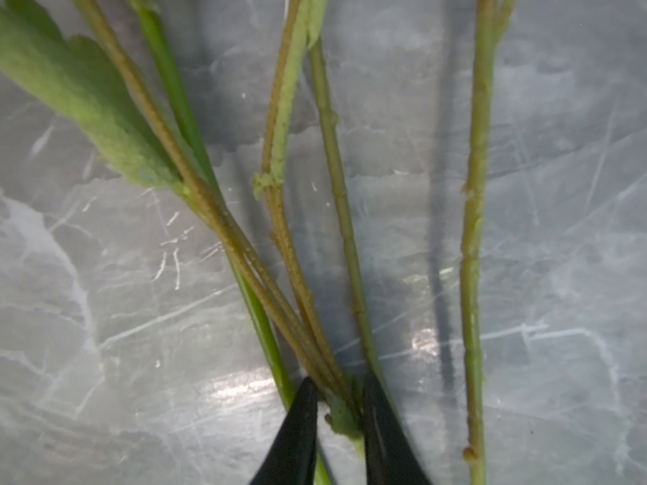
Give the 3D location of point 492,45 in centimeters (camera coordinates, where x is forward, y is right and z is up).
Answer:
(7.6, 5.0, 5.5)

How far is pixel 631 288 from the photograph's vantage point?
8.7 centimetres

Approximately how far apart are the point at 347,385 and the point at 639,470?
4.66 inches

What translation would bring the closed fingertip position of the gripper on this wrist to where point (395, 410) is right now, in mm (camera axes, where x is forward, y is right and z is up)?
(4, 22, -10)

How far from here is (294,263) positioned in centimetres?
8.5

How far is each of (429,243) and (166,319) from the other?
0.093 m

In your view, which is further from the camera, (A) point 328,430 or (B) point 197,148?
(A) point 328,430

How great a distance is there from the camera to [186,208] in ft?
0.297

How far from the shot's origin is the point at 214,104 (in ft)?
0.274

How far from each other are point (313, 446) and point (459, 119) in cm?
10.3

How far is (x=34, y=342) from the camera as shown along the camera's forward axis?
102mm

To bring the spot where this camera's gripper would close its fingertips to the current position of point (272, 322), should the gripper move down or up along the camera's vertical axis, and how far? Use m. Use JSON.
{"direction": "up", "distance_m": 0.022}

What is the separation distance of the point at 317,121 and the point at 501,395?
0.361ft

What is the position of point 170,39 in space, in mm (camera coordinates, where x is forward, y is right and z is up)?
(81, -44, 56)

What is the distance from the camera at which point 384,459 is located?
6.1 centimetres

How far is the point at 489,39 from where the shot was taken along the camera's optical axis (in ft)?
0.250

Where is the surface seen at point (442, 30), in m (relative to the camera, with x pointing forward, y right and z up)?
(0.077, 0.035, 0.059)

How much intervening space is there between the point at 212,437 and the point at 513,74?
6.07 inches

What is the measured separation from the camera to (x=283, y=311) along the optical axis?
88 mm

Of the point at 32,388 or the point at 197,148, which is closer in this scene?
the point at 197,148

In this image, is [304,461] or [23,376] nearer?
[304,461]

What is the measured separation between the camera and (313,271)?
9.2cm

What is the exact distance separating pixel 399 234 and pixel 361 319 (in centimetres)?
3.0

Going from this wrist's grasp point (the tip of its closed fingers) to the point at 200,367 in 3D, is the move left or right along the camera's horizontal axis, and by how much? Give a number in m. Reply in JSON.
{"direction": "left", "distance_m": 0.048}

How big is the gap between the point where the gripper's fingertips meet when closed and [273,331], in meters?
0.029
